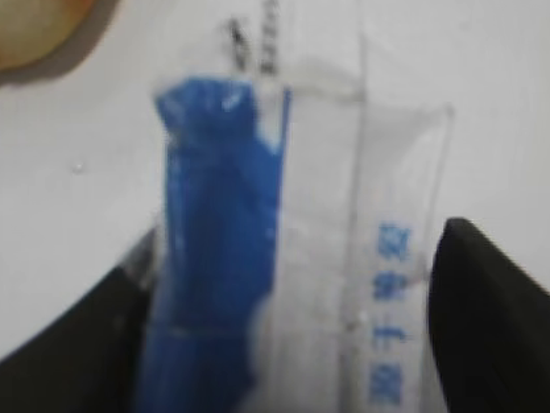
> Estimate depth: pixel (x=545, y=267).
157 mm
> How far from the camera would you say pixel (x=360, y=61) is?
173 mm
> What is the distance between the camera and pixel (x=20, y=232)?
178 mm
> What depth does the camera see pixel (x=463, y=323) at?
101 mm
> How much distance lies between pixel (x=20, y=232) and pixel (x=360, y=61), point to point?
101 mm
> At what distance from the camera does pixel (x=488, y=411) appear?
93 mm
